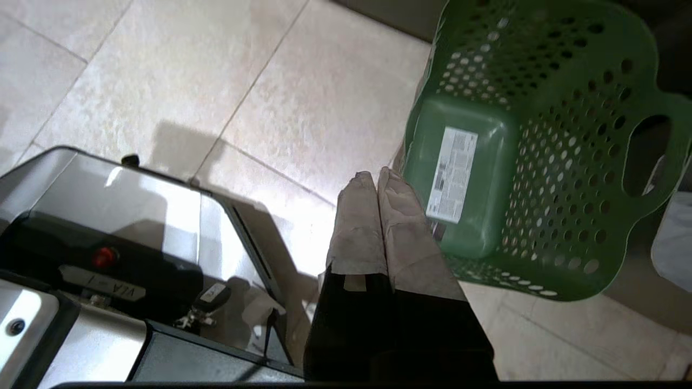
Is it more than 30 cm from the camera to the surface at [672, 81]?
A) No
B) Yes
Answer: B
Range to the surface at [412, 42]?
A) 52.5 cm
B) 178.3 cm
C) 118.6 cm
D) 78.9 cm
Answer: D
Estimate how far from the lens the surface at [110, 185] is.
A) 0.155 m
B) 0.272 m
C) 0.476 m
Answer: C
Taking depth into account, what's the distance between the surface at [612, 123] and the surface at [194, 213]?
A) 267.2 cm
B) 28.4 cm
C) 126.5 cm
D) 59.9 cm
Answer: D
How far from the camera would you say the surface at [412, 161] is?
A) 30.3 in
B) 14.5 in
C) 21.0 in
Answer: A
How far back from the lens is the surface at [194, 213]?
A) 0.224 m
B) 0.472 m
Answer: B
